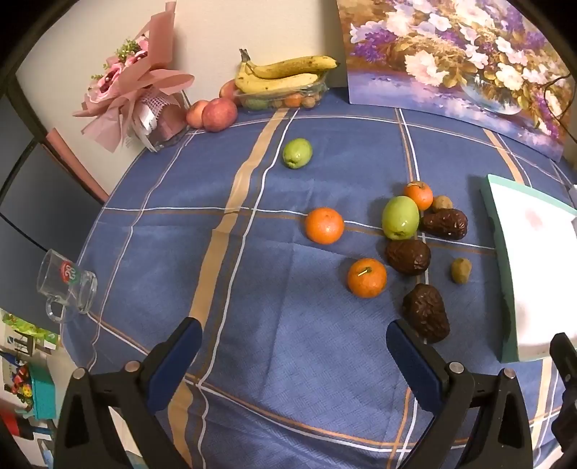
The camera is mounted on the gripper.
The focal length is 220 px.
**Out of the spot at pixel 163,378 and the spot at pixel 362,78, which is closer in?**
The spot at pixel 163,378

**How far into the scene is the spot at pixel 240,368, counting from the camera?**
185 mm

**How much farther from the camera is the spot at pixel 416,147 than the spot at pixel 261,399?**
96 mm

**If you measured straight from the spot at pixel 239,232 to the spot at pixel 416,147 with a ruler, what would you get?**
279 mm

